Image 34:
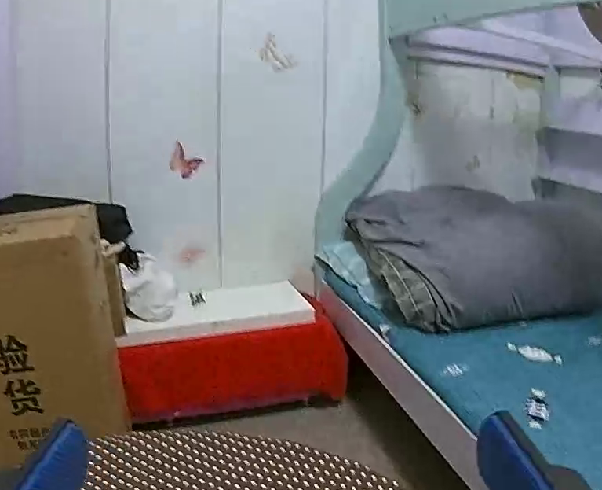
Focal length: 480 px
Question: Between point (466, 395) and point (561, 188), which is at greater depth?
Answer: Point (561, 188).

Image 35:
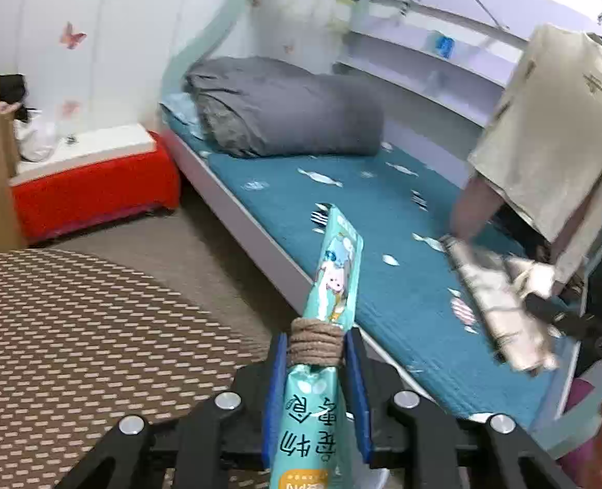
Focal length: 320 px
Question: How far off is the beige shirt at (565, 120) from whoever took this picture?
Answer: 0.56 meters, roughly.

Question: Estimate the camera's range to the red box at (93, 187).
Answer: Its depth is about 1.13 meters.

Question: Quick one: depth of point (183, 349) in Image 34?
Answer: The camera is 1.49 meters from point (183, 349) in Image 34.

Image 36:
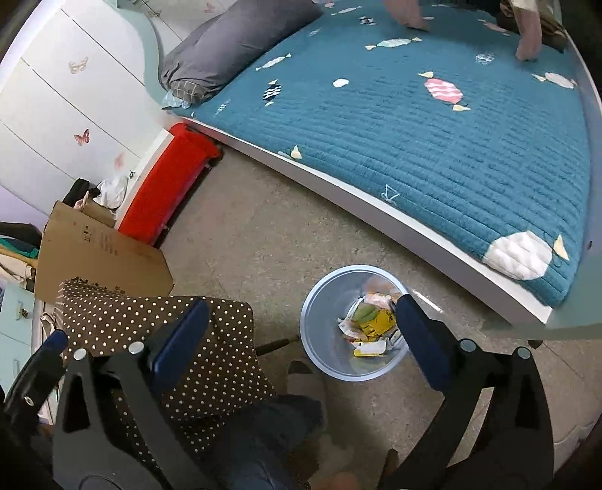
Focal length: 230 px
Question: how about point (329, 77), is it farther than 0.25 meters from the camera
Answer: Yes.

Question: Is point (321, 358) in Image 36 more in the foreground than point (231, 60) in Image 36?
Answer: Yes.

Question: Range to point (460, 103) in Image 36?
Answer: It's roughly 0.31 meters from the lens.

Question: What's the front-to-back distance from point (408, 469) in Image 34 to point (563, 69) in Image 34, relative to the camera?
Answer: Estimated 0.58 meters.

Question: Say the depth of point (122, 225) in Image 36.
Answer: Somewhere near 1.11 meters.

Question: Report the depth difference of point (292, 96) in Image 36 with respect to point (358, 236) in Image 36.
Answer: Just about -0.23 meters.

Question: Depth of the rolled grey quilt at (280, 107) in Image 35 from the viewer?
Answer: It's roughly 1.19 meters from the lens.

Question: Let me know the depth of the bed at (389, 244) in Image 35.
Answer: It's about 0.96 meters away.

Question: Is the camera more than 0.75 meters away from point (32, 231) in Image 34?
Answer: Yes.

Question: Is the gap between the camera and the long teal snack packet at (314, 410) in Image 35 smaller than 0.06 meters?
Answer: No.

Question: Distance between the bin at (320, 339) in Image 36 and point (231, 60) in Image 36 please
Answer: About 1.13 meters, straight-line.

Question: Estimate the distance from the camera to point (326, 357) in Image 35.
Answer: I'd estimate 0.11 meters.

